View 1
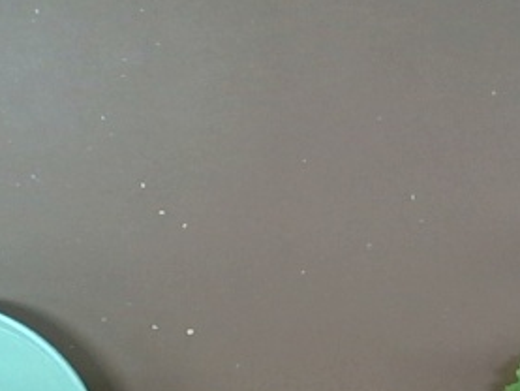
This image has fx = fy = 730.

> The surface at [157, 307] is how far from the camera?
approx. 47.0 cm
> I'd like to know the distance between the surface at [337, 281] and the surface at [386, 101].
approx. 11.4 cm
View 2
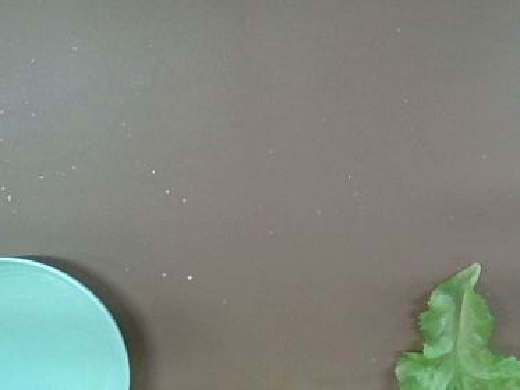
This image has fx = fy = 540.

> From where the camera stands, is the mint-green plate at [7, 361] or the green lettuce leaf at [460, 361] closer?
the green lettuce leaf
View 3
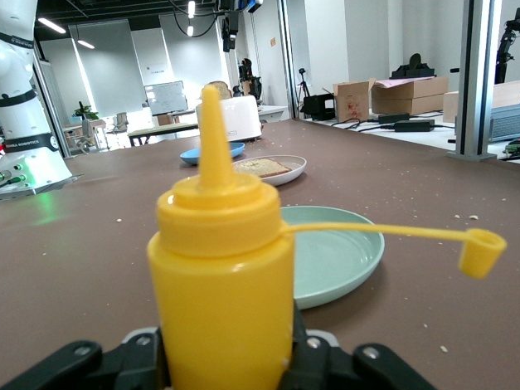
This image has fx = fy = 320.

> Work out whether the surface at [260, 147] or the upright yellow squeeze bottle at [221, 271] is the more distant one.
the surface at [260, 147]
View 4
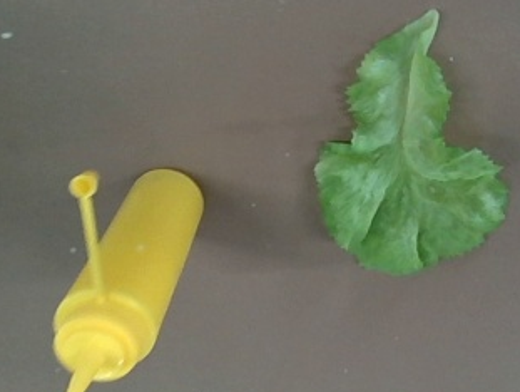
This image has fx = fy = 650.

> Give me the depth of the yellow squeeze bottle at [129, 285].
approx. 32.1 cm
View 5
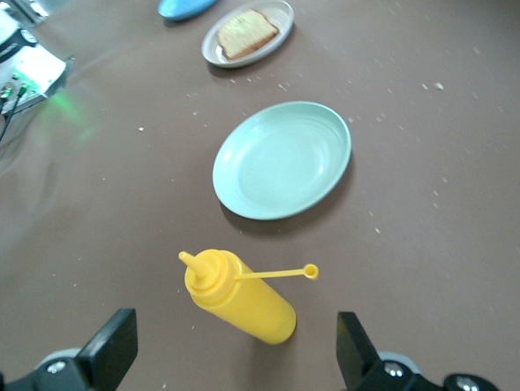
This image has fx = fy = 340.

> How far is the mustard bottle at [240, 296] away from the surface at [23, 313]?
approx. 45.8 cm
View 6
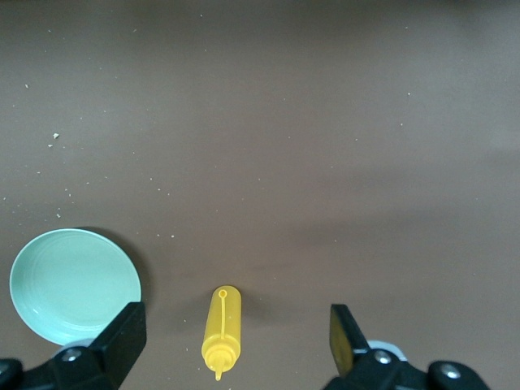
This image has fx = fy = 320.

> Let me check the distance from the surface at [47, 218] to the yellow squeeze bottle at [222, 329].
approx. 32.9 cm
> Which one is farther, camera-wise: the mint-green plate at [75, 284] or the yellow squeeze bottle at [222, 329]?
the mint-green plate
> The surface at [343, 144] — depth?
approx. 48.1 cm
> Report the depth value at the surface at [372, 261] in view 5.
approx. 36.5 cm
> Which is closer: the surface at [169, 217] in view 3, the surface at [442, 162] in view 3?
the surface at [169, 217] in view 3
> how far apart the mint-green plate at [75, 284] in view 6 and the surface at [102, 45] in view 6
approx. 36.8 cm
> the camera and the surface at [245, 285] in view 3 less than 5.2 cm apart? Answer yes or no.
no
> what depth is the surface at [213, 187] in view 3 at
approx. 8.6 cm
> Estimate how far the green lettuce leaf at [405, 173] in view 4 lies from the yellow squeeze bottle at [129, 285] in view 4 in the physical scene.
approx. 17.8 cm
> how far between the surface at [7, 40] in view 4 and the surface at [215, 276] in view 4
approx. 19.8 cm
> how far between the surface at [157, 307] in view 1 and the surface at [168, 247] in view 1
approx. 3.9 cm
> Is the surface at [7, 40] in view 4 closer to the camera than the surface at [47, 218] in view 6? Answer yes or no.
yes
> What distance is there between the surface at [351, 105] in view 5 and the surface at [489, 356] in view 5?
approx. 34.9 cm
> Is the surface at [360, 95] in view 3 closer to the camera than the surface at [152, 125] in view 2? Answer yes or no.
no
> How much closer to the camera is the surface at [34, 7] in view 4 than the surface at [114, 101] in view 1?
7.4 cm
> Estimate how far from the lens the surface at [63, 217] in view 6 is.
approx. 48.7 cm
